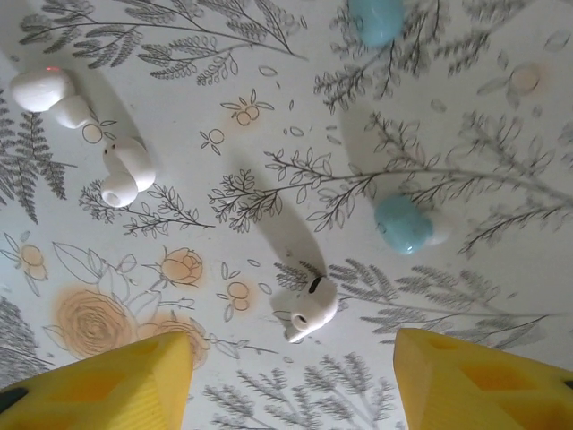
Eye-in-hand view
Operator: If the loose white earbud seen at column 310, row 309 drifted to the left in the image, would it gain clearance from the teal earbud seen at column 403, row 224?
A. yes
B. no
Robot: A
Operator: If a cloth were dragged sideways across the view toward the left, which would be the final one it met, the loose white earbud seen at column 310, row 309 or the teal earbud seen at column 403, row 224?
A. the loose white earbud
B. the teal earbud
Robot: A
